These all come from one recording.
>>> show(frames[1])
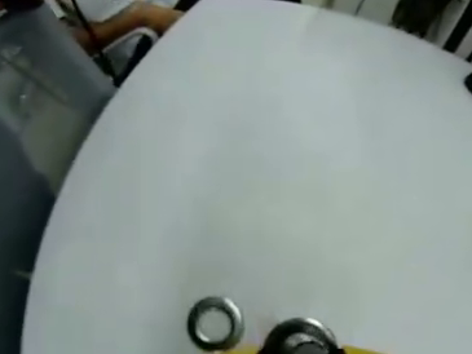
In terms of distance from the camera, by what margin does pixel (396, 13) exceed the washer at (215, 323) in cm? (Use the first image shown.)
Pixel (396, 13) is more remote from the camera than the washer at (215, 323) by 132.3 centimetres.

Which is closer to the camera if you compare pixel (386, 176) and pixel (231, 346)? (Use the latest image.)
Between pixel (386, 176) and pixel (231, 346), the one that comes first in depth is pixel (231, 346).

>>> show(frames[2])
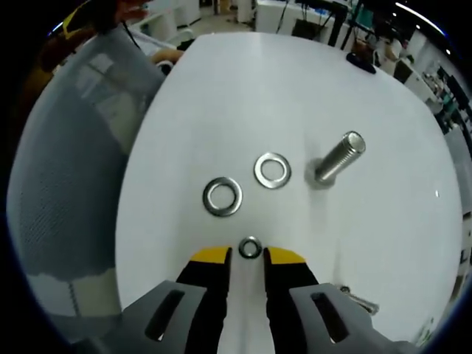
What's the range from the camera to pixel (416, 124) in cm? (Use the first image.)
From where the picture was taken, pixel (416, 124) is about 23.2 centimetres away.

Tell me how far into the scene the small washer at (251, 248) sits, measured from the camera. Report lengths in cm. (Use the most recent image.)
Looking through the camera, the small washer at (251, 248) is about 12.1 centimetres away.

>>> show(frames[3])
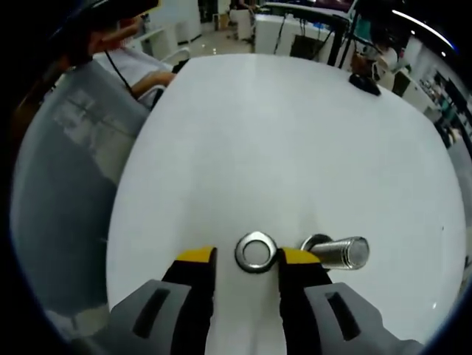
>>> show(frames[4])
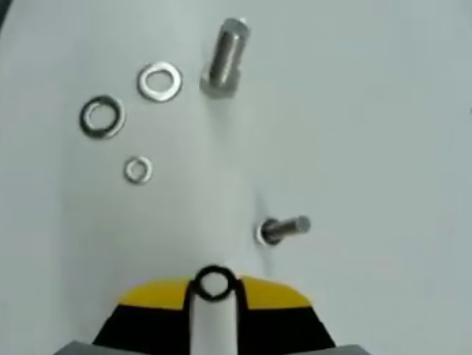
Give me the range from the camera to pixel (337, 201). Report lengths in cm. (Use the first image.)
The depth at pixel (337, 201) is 19.1 centimetres.

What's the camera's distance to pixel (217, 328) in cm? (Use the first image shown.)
In camera coordinates, pixel (217, 328) has a depth of 15.1 centimetres.

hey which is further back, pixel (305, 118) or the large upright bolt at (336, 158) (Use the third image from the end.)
Comparing pixel (305, 118) with the large upright bolt at (336, 158), the object at greater depth is pixel (305, 118).

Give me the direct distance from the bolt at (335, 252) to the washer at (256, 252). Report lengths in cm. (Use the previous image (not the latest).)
The bolt at (335, 252) and the washer at (256, 252) are 6.8 centimetres apart.

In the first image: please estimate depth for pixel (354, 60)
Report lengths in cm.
The picture puts pixel (354, 60) at a depth of 28.5 centimetres.

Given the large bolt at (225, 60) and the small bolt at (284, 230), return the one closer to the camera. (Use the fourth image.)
Of the large bolt at (225, 60) and the small bolt at (284, 230), nearest the camera position is the small bolt.

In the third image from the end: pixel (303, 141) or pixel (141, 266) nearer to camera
Between pixel (303, 141) and pixel (141, 266), the one closer to the camera is pixel (141, 266).

